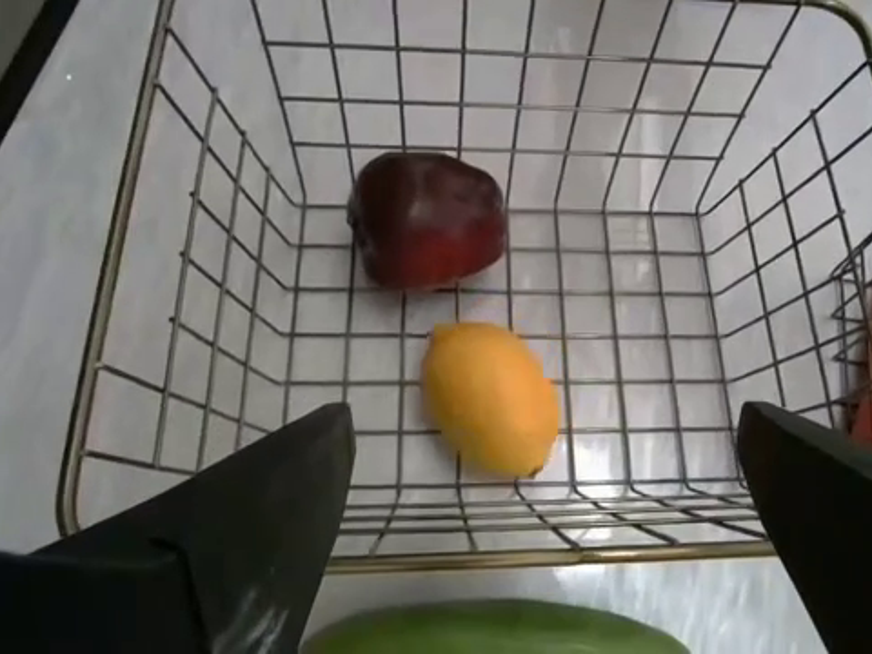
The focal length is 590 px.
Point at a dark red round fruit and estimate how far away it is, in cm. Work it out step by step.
Position in the image: (431, 217)
Opposite edges: (349, 222), (507, 222)
Span in pixels = 507 − 349 = 158 px
Physical span ≈ 7.8 cm
Depth = focal length × physical span ÷ span in pixels = 590 × 7.8 ÷ 158 = 29.1 cm
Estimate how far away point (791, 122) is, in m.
0.400
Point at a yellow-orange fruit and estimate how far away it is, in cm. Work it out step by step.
Position in the image: (489, 395)
Opposite edges: (490, 324), (490, 473)
Span in pixels = 473 − 324 = 149 px
Physical span ≈ 6.7 cm
Depth = focal length × physical span ÷ span in pixels = 590 × 6.7 ÷ 149 = 26.5 cm
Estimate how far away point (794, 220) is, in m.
0.371
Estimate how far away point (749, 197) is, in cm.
37.4
